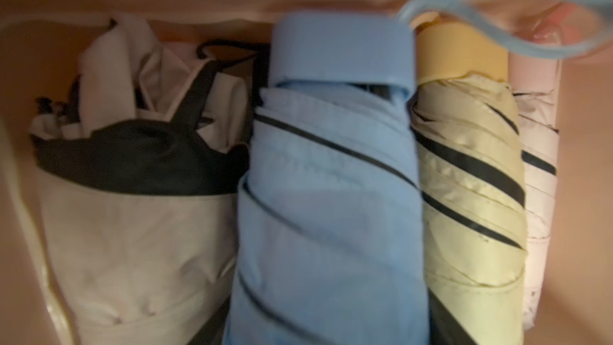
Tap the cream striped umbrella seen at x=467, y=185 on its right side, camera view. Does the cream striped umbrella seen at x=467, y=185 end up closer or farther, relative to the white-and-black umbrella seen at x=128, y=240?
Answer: Closer.
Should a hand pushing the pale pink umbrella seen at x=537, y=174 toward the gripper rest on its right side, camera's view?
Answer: Yes.
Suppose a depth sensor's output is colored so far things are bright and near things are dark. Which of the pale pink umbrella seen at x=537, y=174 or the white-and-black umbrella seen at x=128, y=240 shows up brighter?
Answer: The pale pink umbrella.
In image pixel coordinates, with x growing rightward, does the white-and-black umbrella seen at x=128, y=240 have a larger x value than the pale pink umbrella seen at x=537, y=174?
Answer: No.
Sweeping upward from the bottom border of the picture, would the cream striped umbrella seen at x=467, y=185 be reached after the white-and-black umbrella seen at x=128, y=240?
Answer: Yes.
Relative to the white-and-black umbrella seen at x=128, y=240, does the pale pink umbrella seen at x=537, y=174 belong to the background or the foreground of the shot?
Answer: The background.
